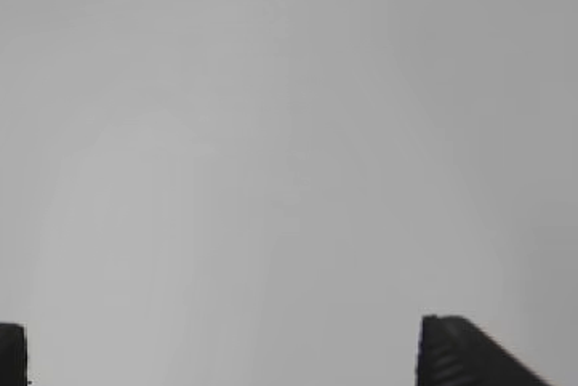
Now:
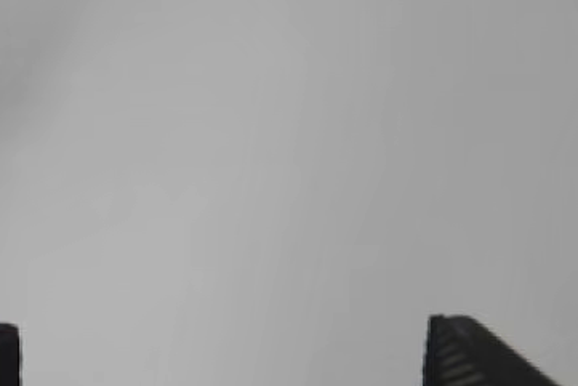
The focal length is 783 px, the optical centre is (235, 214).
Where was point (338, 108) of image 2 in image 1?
[295, 52]
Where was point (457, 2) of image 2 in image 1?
out of view
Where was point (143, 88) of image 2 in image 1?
[99, 39]
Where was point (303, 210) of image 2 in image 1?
[268, 140]
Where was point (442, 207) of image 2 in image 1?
[406, 133]
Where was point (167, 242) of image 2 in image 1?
[131, 171]
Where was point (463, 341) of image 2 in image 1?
on the gripper
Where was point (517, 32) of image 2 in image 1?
out of view
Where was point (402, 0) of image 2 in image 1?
out of view
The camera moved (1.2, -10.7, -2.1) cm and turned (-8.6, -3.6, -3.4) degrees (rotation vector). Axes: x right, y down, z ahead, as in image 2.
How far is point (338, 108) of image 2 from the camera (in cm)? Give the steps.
In image 1: (295, 52)
Lens distortion: small
With the camera's turn undone = (295, 52) rotated by (8.6, 3.6, 3.4) degrees = (362, -72)
Shift in y = -72 - 108 = -180 px
Pixels from centre = -72 - 214 = -286 px
Depth = (focal length * move down - pixels from centre * move ahead) / shift = (783 * (-10.7) - (-286) * (-2.1)) / (-180) = (-8378.1 - 600.6) / (-180) = -8978.7 / (-180) = 49.9 cm
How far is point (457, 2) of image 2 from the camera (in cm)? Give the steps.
In image 1: out of view, so can't triangulate
Depth ~ 54.9 cm
